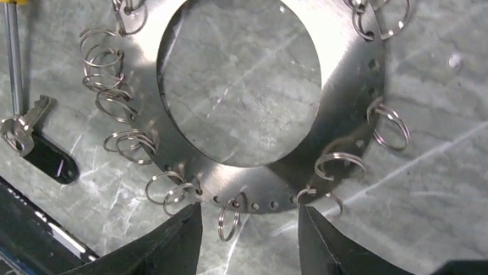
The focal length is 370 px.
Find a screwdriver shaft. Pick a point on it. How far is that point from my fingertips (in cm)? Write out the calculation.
Where the fingertips would meet: at (250, 214), depth ≈ 14.9 cm
Screwdriver shaft: at (10, 7), depth ≈ 20.2 cm
Forward = object depth − fingertip depth = 20.2 − 14.9 = 5.3 cm
Right of the fingertips ≈ -13.6 cm
Down from the fingertips ≈ -10.8 cm
Straight-line distance = √(forward² + right² + down²) = √(5.3² + (-13.6)² + (-10.8)²) = 18.2 cm
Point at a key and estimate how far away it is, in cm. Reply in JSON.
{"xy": [17, 127], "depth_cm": 23.6}
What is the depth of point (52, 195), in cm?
25.8
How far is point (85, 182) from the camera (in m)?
0.241
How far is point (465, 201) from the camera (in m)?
0.160
